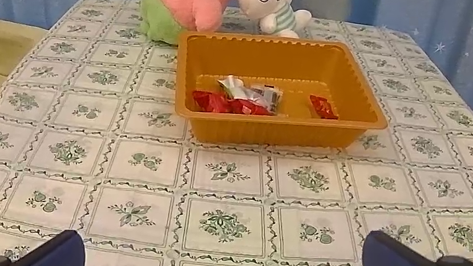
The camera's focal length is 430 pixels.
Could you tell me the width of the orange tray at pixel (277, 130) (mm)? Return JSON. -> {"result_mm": 273}
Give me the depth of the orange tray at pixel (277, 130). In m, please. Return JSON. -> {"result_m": 0.53}
